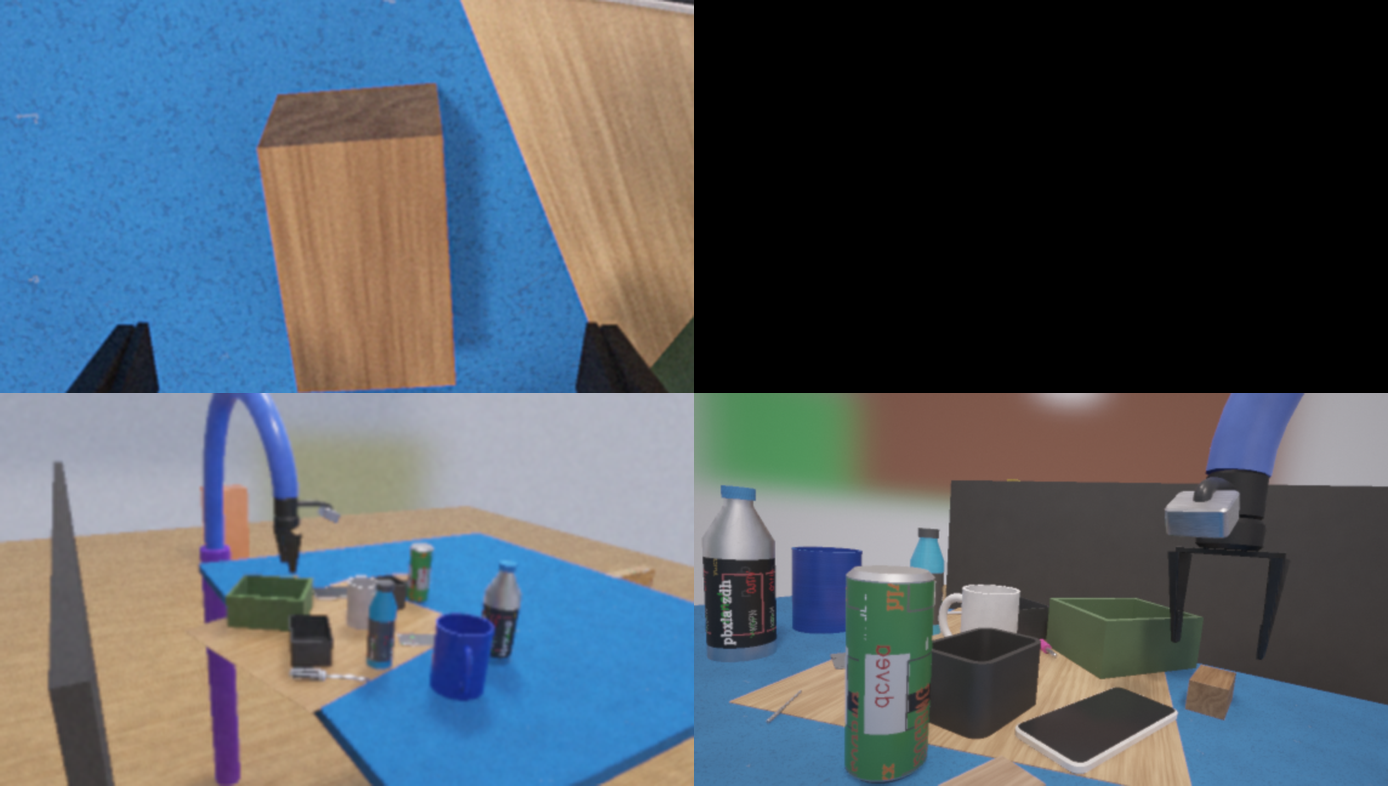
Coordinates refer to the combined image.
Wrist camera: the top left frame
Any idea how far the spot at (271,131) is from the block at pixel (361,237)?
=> 29 mm.
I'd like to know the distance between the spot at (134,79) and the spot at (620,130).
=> 113 mm.
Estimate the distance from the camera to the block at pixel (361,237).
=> 168 mm.
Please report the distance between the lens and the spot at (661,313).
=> 209 mm.
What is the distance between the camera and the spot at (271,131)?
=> 167 mm.
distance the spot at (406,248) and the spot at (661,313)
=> 83 mm.
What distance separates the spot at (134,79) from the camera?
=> 188 mm.
